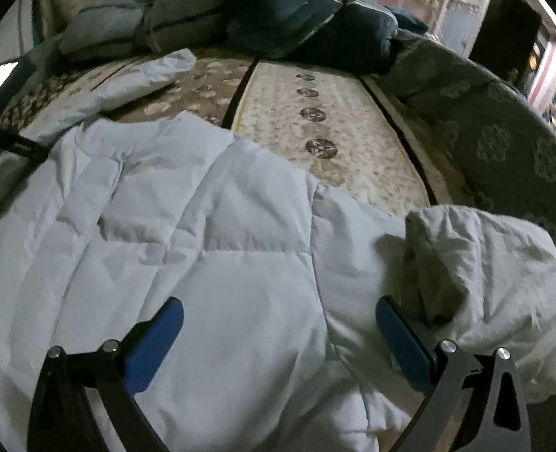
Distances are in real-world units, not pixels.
Give me the direct distance from point (x=223, y=212) to point (x=342, y=160). Roughly is fine. Reply in plain English.
From point (x=223, y=212) to point (x=342, y=160) it is 20 cm.
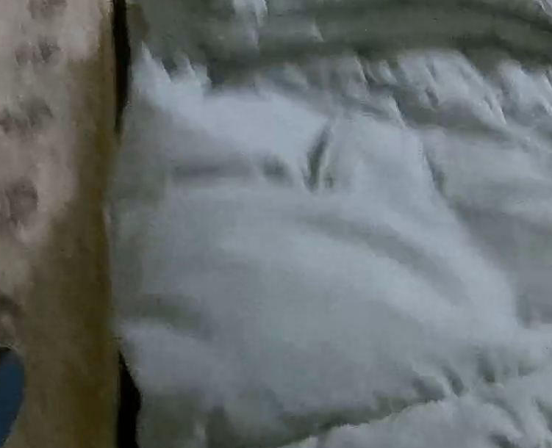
Give me the direct distance from point (x=34, y=204) to point (x=285, y=56). Roughly is fine. Reply in plain English.
From point (x=34, y=204) to point (x=285, y=56) it is 20 cm.
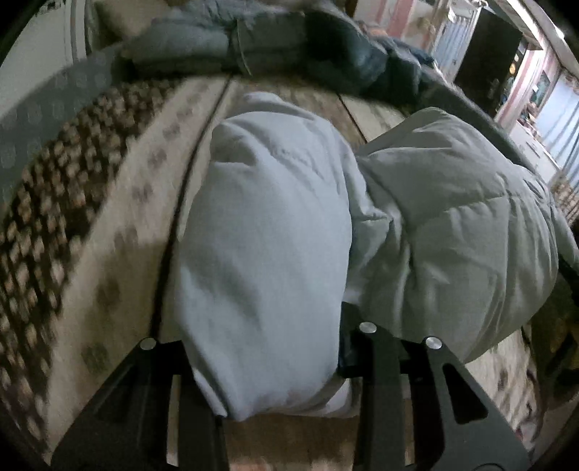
Give me the direct distance from point (x=251, y=309) to point (x=270, y=363). Roughly is fine. Reply in plain English.
From point (x=251, y=309) to point (x=270, y=363) it is 2 cm.
